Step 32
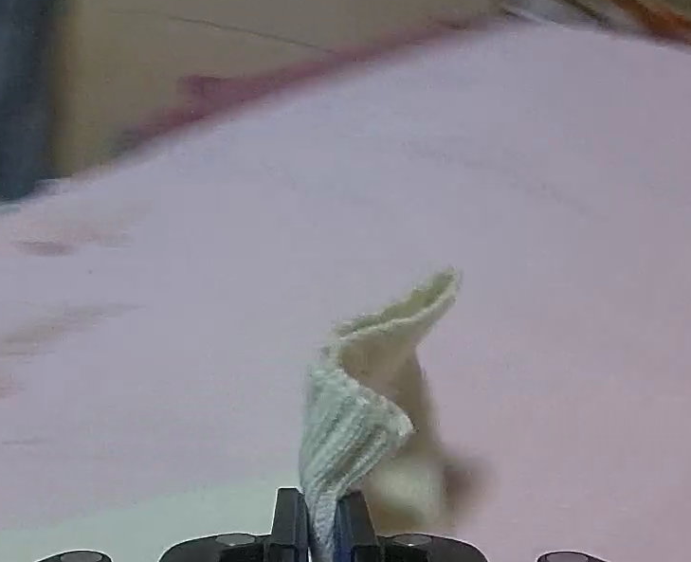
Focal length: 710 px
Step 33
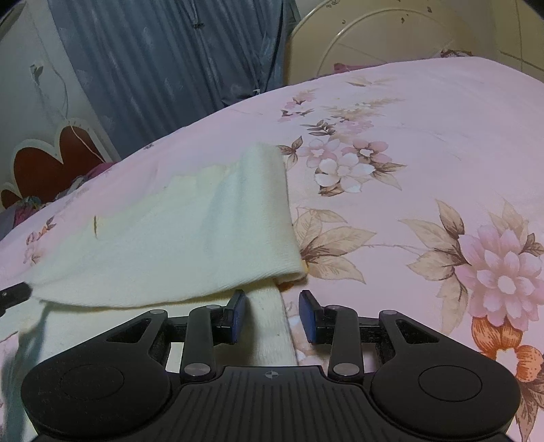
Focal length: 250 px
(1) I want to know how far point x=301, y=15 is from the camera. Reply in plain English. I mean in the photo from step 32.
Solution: Roughly 63.5 inches from the viewpoint.
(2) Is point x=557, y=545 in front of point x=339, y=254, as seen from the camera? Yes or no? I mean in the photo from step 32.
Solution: yes
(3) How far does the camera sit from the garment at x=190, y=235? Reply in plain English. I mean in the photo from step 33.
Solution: It's 8.8 inches away.
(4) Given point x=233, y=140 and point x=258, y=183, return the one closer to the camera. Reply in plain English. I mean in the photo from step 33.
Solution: The nearer one is point x=258, y=183.
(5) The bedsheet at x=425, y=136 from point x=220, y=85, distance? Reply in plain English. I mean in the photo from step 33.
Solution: It comes to 53.2 inches.
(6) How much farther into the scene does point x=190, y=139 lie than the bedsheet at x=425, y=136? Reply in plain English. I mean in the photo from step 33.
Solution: Point x=190, y=139 is farther by 6.6 inches.
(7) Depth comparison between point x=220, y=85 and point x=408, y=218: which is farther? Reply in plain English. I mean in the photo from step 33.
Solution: My answer is point x=220, y=85.
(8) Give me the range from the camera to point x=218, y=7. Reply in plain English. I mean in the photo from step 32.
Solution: Point x=218, y=7 sits about 59.6 inches away.
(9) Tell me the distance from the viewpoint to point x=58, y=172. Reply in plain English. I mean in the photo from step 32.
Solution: The camera is 58.7 inches from point x=58, y=172.
